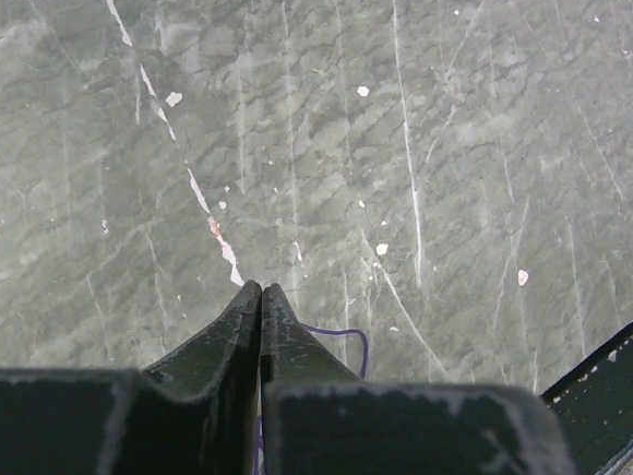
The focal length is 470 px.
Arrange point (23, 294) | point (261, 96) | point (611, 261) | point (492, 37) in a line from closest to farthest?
1. point (23, 294)
2. point (261, 96)
3. point (492, 37)
4. point (611, 261)

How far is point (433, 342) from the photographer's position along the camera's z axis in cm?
28.6

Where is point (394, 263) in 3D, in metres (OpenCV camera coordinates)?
(0.045, 0.015, 0.281)

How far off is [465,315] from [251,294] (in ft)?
0.664

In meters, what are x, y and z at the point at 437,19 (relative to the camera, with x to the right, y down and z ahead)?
(0.078, -0.143, 0.312)

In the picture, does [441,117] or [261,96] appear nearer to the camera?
[261,96]

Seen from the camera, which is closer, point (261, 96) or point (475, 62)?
point (261, 96)

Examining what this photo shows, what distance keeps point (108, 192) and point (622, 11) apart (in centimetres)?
41.3

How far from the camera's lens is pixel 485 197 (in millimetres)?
313

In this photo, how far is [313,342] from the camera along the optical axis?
0.315 feet

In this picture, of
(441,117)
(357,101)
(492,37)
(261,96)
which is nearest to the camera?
(261,96)

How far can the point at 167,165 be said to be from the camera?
23.4cm

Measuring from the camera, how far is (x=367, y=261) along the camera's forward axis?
27.4 centimetres

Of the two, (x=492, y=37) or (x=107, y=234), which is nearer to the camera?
(x=107, y=234)

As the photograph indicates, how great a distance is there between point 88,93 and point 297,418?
9.22 inches

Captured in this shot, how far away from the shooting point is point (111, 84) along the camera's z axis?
226 millimetres

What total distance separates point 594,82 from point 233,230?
302 millimetres

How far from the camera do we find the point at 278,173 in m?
0.257

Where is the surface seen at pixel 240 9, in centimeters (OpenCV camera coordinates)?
(-4.2, -12.7, 25.8)

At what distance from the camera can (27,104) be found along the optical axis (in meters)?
0.210

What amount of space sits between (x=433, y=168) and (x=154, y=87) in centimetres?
17.2

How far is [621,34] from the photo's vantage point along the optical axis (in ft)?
1.259

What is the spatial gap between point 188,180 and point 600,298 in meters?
0.295
